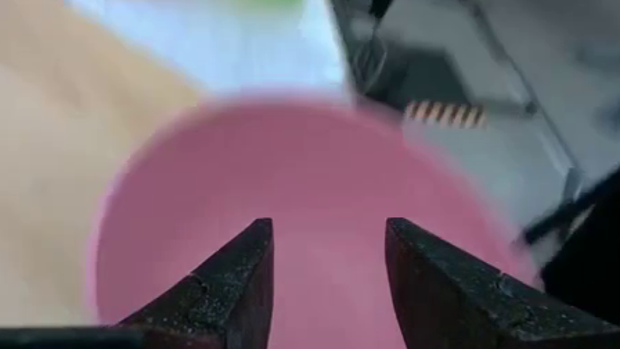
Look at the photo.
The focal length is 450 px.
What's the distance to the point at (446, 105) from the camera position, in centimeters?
216.9 centimeters.
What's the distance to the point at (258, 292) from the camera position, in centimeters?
8.1 centimeters.
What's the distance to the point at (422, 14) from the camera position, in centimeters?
269.2 centimeters.
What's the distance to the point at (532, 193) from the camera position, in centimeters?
200.7 centimeters.
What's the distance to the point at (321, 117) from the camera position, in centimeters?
19.2 centimeters.
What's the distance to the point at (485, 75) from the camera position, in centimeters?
250.6 centimeters.
